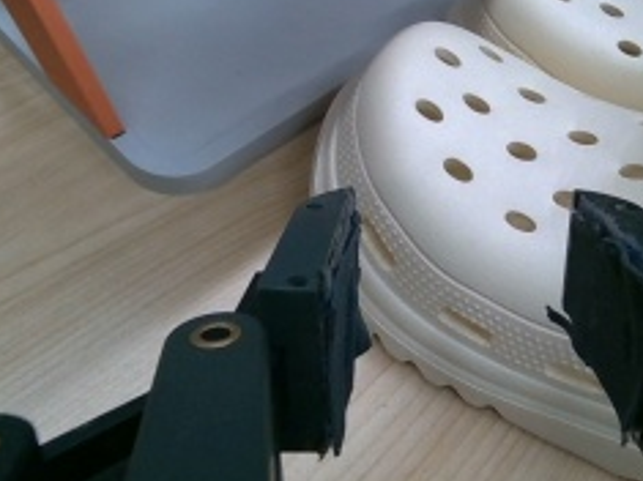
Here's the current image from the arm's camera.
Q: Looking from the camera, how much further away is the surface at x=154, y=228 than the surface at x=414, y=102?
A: 4.0 centimetres
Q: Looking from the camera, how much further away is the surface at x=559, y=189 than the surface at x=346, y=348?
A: 8.1 centimetres
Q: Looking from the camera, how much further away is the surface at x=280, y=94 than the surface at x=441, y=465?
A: 5.8 centimetres
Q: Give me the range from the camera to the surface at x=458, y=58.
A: 19.6 centimetres
